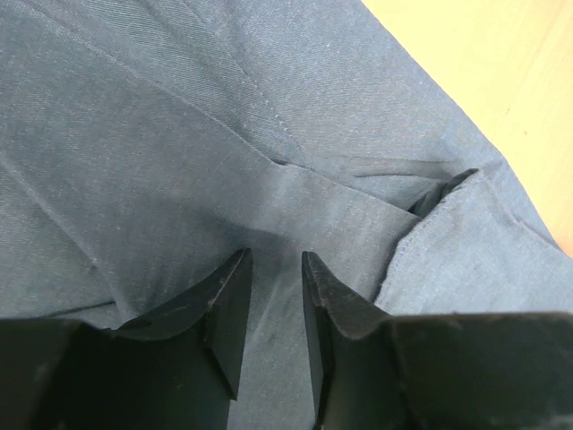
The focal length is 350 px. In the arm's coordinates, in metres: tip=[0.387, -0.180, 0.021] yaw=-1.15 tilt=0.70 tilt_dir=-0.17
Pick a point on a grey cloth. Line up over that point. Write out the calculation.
Grey cloth: at (177, 133)
Going straight down, the gripper lands at: (273, 256)
Gap right in the picture ≈ -0.034 m
Gap up in the picture ≈ 0.053 m
Picture right, in the arm's axes = (cos(yaw), sin(yaw)) = (cos(-1.15), sin(-1.15)) = (0.408, -0.913)
Picture up, in the arm's axes = (-sin(yaw), cos(yaw)) = (0.913, 0.408)
Move = gap right × picture right + gap up × picture up = -0.034 × (0.408, -0.913) + 0.053 × (0.913, 0.408) = (0.035, 0.053) m
Goal = tip + move = (0.387, -0.180) + (0.035, 0.053) = (0.422, -0.127) m
Length of the move = √(0.035² + 0.053²) = 0.064 m
Lined up before the move (within 0.02 m)? 0.064 ≥ 0.02, so no
